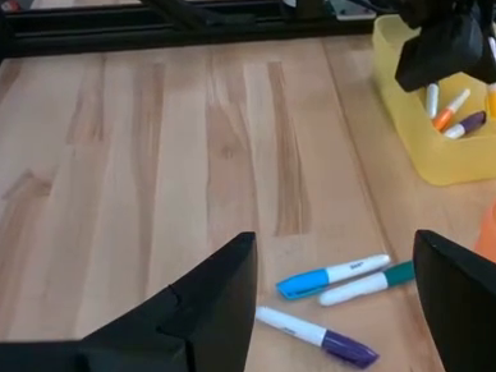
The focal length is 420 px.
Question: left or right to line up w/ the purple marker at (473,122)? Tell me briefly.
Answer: Right for the purple marker at (473,122).

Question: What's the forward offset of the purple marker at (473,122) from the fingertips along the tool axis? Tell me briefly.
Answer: 0.318m along the approach axis.

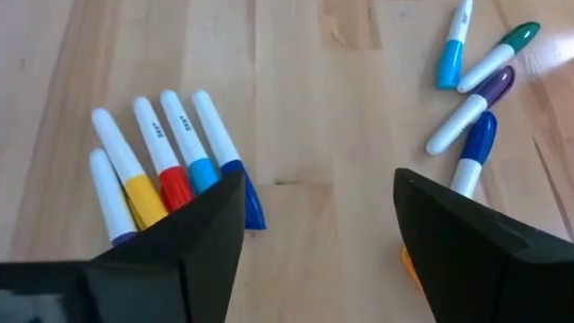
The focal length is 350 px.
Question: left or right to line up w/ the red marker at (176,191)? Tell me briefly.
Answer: Left for the red marker at (176,191).

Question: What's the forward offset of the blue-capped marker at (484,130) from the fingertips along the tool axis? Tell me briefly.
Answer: 0.096m along the approach axis.

